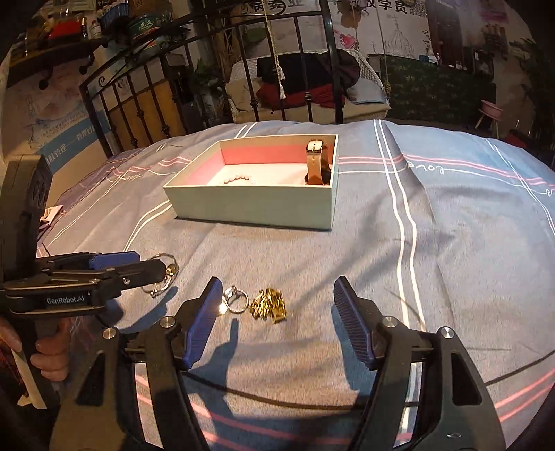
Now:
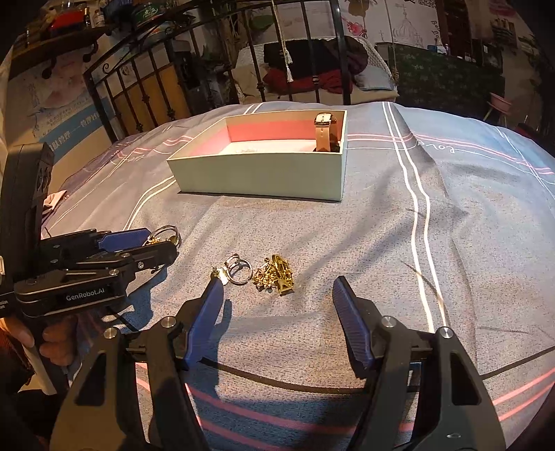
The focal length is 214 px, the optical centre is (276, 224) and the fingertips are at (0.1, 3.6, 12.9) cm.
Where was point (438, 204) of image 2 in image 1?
[424, 231]
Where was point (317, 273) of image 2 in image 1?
[308, 303]
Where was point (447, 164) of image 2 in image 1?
[435, 187]
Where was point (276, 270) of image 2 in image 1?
[269, 302]
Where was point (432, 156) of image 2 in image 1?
[420, 180]
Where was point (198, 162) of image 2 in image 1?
[193, 190]
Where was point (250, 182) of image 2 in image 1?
[245, 211]
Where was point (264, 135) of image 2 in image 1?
[258, 158]
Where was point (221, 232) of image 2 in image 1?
[218, 262]
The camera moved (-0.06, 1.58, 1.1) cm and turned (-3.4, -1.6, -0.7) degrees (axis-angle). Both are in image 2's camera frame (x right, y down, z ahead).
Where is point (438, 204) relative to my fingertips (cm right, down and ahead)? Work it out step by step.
Match in image 1: (424, 231)
Lens distortion: too large to triangulate
Depth by eye: about 14.4 cm
Right of the camera: about 13.8 cm
Down from the camera: about -1.7 cm
Offset = (right, down, depth) - fingertips = (13.8, -1.7, 14.4) - (0.1, 3.6, 12.9) = (13.7, -5.3, 1.5) cm
If I closed now, would that point be between the fingertips? no
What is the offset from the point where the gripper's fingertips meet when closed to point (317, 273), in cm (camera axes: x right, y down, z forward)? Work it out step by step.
Match in image 1: (308, 303)
Lens distortion: too large to triangulate
Depth by eye: about 13.5 cm
Right of the camera: about 2.7 cm
Down from the camera: about 3.2 cm
Offset = (right, down, depth) - fingertips = (2.7, 3.2, 13.5) - (0.1, 3.6, 12.9) = (2.6, -0.4, 0.6) cm
If I closed now, would that point be between the fingertips? maybe
